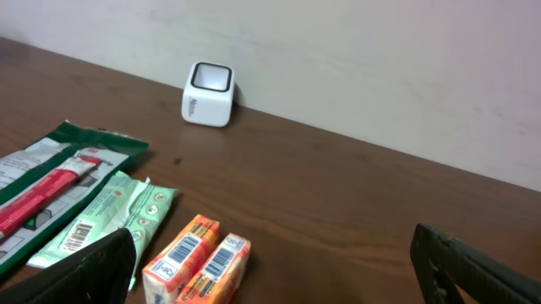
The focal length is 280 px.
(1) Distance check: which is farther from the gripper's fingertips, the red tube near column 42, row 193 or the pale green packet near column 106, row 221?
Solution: the red tube
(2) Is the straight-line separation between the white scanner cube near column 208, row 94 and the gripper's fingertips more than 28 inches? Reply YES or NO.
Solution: NO
